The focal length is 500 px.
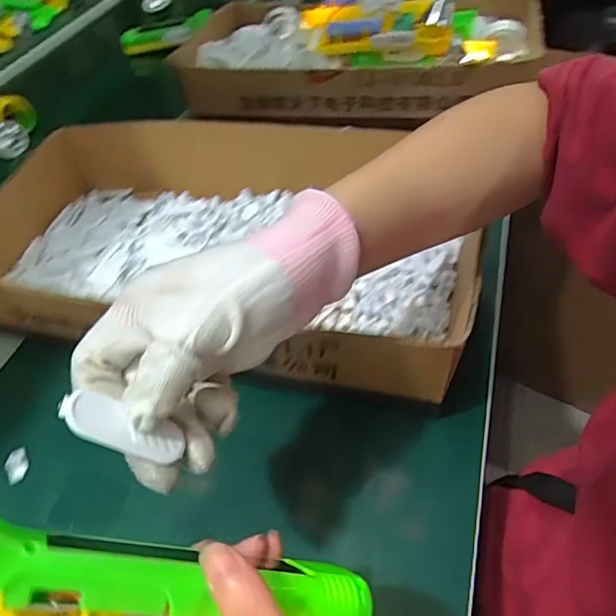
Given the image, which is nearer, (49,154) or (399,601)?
(399,601)

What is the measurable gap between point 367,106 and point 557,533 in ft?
1.525

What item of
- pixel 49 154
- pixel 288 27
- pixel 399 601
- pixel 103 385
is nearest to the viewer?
pixel 103 385

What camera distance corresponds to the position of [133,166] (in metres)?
0.520

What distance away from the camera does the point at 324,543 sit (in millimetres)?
308

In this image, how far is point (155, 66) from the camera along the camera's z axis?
33.32 inches

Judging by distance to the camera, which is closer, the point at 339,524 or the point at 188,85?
the point at 339,524

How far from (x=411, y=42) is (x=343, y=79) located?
91mm

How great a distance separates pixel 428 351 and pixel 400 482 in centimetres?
10.2

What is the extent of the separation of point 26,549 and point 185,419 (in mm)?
78

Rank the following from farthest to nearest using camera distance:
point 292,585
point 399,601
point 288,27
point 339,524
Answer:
point 288,27
point 339,524
point 399,601
point 292,585

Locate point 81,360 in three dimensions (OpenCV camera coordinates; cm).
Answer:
(-9.3, 2.2, 20.5)

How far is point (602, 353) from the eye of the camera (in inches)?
33.47

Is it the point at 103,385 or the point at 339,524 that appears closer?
the point at 103,385

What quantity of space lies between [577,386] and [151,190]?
807mm

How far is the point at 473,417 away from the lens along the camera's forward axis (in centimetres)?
36.0

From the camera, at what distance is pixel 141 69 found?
87.7 centimetres

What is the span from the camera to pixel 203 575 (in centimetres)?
16.2

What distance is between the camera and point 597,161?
10.50 inches

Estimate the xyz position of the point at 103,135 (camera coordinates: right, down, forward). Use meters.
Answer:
(-0.202, -0.170, 0.497)

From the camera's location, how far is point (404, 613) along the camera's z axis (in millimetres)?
275

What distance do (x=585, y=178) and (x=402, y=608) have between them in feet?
0.828

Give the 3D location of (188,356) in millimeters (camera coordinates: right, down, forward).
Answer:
(-45, 18, 187)
